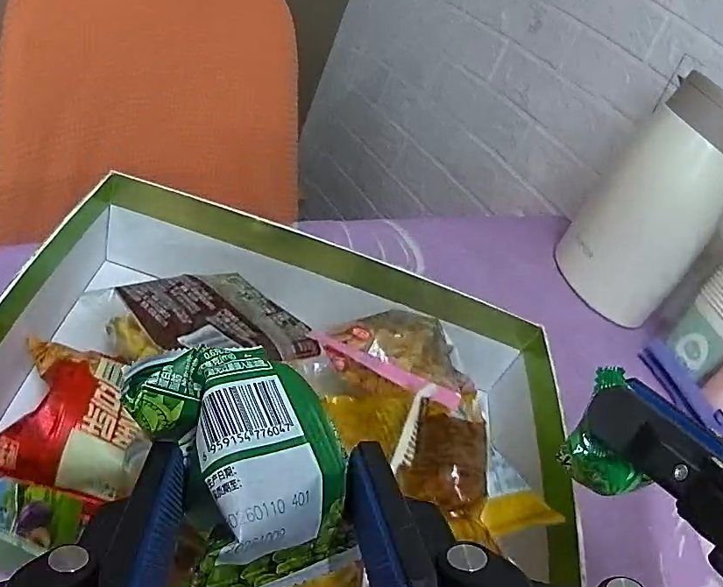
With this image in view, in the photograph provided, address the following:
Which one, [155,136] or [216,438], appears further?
[155,136]

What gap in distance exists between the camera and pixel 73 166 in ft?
1.616

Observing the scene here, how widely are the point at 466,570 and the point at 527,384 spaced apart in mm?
254

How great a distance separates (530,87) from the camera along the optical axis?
663mm

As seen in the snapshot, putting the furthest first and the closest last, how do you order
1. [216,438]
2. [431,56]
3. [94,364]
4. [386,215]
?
[386,215] > [431,56] > [94,364] > [216,438]

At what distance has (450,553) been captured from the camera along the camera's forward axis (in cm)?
8.0

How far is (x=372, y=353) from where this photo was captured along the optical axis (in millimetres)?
262

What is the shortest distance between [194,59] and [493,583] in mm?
586

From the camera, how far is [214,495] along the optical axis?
0.098m

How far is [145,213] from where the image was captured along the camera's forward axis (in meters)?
0.291

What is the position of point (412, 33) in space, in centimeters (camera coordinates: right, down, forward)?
(9.7, -42.5, 81.6)

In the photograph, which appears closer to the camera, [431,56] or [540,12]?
[540,12]

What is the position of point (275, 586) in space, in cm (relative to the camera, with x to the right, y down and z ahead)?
(-1.7, 6.4, 10.5)

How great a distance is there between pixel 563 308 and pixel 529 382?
20.3cm

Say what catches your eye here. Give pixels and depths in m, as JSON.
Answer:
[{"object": "green snack packet", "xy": [265, 456], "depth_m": 0.101}, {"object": "green-rimmed box", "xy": [533, 345], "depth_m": 0.322}]

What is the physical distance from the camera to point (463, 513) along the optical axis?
0.201 metres

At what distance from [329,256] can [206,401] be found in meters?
0.197

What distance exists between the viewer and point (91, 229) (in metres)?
0.272
